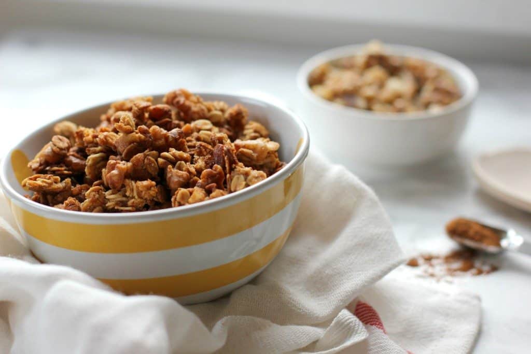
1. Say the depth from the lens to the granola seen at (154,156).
around 45.3 cm
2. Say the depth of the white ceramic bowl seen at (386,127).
around 61.8 cm
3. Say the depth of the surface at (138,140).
around 45.4 cm
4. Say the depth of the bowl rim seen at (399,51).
around 73.2 cm
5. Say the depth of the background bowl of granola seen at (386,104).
around 66.1 cm
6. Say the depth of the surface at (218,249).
around 43.8 cm
